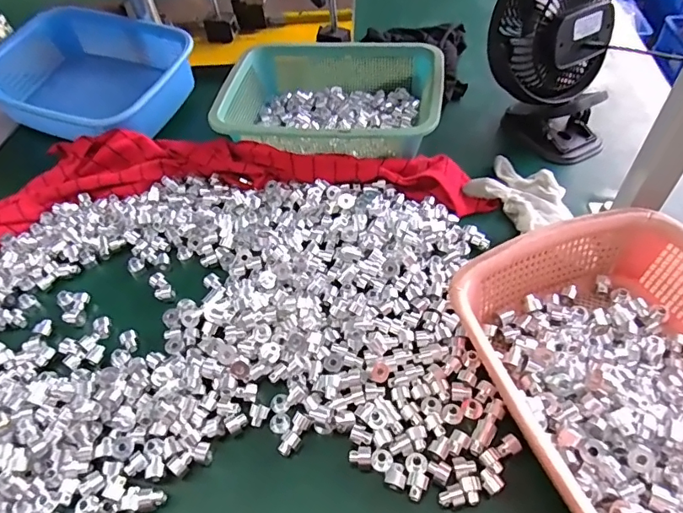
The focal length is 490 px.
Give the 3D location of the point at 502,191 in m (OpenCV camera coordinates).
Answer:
(0.178, -0.071, 0.539)

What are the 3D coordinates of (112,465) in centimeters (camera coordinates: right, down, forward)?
(-18.0, 16.4, 38.4)

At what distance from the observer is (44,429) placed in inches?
15.52

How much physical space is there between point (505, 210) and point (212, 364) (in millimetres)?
346

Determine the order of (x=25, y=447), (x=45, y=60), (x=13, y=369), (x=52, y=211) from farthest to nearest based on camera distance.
(x=45, y=60) > (x=52, y=211) > (x=13, y=369) > (x=25, y=447)

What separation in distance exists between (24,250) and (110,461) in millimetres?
275

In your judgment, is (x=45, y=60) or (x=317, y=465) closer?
(x=317, y=465)

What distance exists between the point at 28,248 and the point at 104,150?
14.8 cm

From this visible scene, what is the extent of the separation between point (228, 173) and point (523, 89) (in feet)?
1.181

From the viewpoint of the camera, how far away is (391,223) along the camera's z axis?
52.2cm

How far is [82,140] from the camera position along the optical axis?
1.979ft

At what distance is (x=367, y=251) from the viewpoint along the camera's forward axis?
1.662 ft

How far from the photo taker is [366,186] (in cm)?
56.8

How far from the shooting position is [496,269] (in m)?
0.417

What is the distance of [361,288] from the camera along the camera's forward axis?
0.481 metres

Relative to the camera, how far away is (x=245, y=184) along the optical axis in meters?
0.589

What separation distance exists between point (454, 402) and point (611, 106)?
486 millimetres

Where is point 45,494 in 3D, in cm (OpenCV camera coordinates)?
(-22.5, 18.1, 37.1)

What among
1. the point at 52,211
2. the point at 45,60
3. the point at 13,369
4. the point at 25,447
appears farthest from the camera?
the point at 45,60

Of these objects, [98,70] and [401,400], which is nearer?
[401,400]

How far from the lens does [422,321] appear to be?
45.3cm

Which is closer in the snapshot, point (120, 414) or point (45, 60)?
point (120, 414)

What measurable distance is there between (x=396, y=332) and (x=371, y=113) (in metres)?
0.324
